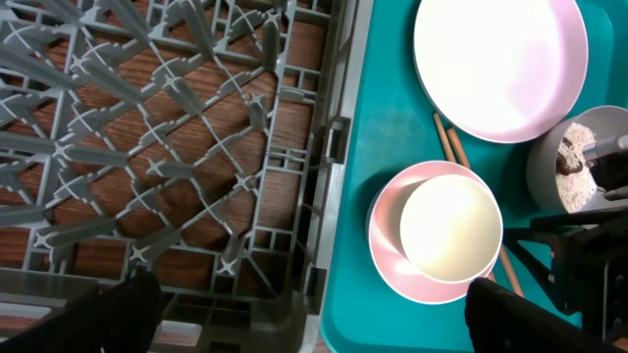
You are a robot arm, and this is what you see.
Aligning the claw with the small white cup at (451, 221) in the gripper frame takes 97 millimetres to the right and 55 millimetres down.
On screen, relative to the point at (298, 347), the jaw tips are higher.
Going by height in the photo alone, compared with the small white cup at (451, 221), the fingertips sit lower.
